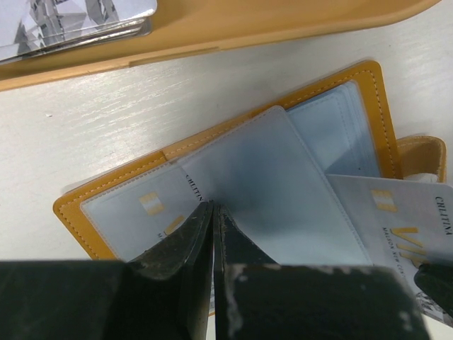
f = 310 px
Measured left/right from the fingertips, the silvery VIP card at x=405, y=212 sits 7.6cm right.
